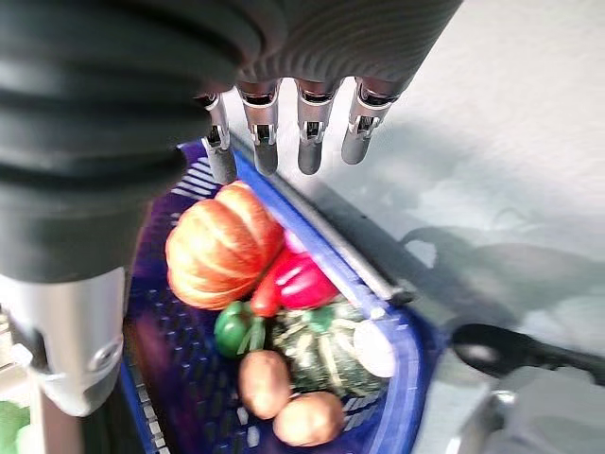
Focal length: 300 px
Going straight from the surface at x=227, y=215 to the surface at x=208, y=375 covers 236mm.
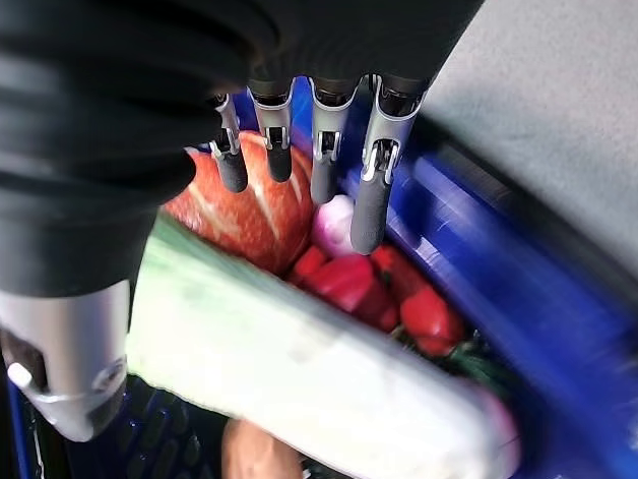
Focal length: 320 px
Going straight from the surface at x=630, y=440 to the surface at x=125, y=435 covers 324mm.
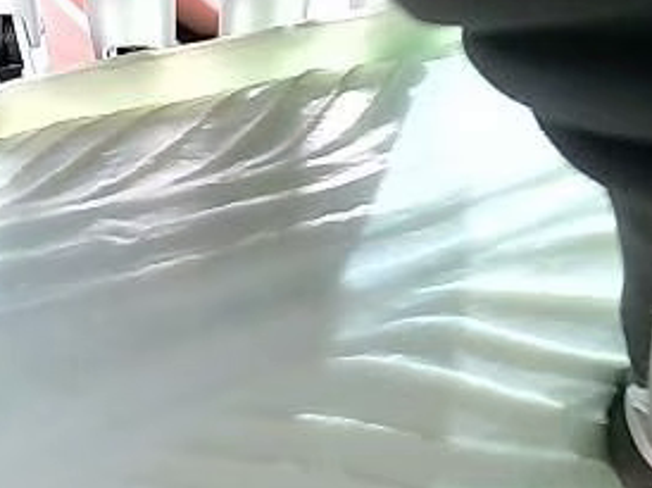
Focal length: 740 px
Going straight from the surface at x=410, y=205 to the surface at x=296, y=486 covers 48mm.
